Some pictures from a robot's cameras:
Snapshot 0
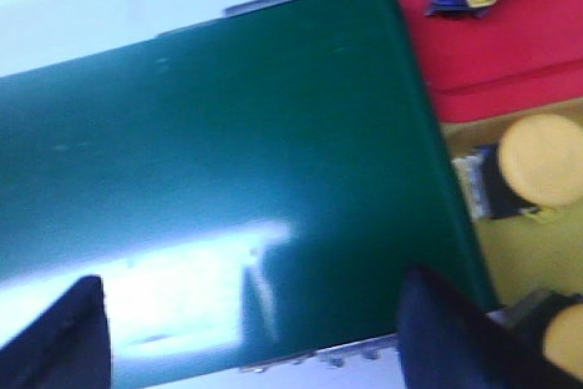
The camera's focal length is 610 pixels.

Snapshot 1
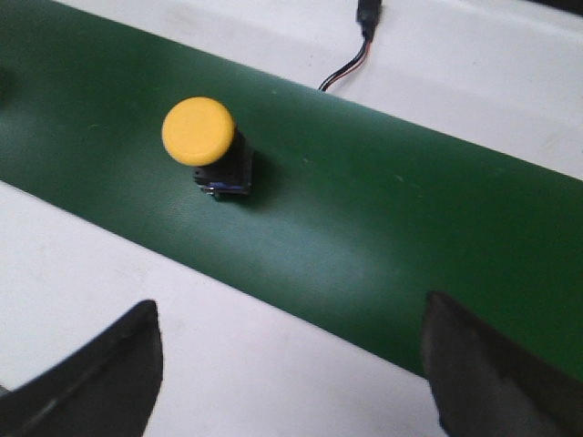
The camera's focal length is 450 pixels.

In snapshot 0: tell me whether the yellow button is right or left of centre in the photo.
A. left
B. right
B
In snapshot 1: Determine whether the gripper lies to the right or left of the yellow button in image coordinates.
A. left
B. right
B
